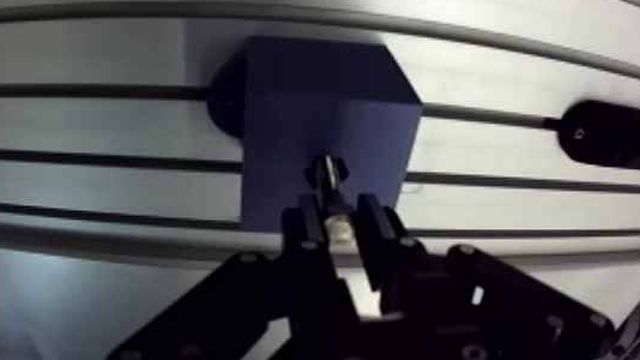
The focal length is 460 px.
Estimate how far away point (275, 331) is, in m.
0.37
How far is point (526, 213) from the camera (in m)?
0.31
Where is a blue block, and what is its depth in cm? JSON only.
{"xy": [332, 106], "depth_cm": 18.4}
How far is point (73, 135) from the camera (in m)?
0.28
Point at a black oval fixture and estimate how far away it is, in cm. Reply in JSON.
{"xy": [613, 136], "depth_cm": 24.3}
